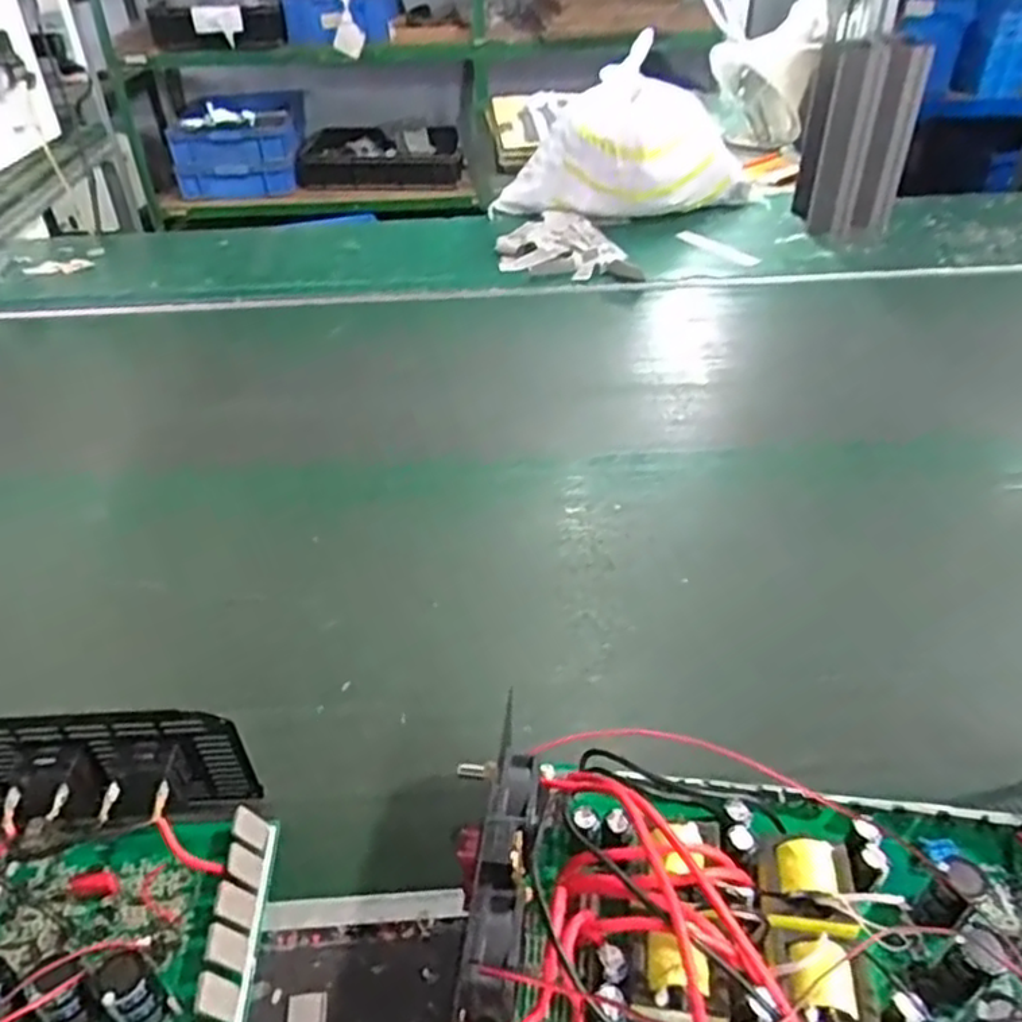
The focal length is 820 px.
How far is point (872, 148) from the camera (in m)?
1.075
